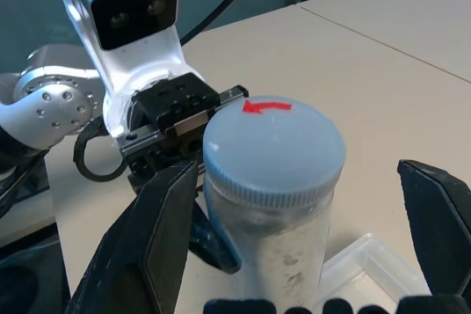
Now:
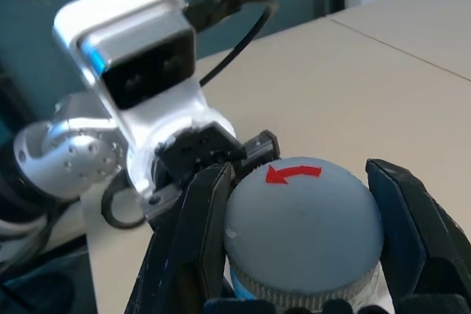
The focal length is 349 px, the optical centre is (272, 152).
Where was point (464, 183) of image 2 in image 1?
[425, 154]
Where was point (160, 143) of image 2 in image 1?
[137, 91]
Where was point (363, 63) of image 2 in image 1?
[333, 48]
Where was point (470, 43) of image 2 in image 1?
[433, 31]
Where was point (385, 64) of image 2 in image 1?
[353, 49]
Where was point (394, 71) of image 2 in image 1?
[362, 55]
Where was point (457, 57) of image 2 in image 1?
[420, 43]
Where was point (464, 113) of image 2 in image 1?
[426, 93]
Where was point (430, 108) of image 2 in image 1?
[395, 88]
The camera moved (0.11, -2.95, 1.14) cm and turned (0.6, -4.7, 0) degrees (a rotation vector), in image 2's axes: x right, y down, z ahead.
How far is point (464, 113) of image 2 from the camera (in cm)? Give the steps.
In image 1: (426, 93)
Lens distortion: small
With the camera's turn undone = (426, 93) rotated by (-0.6, 4.7, 0) degrees = (461, 94)
Parallax in y = 94 - 113 = -19 px
Pixels from centre = 94 - 152 = -58 px
Depth = (focal length × move down - pixels from centre × move ahead) / parallax = (349 × (-2.95) - (-58) × 1.14) / (-19) = (-1029.55 - (-66.12)) / (-19) = -963.43 / (-19) = 50.7 cm
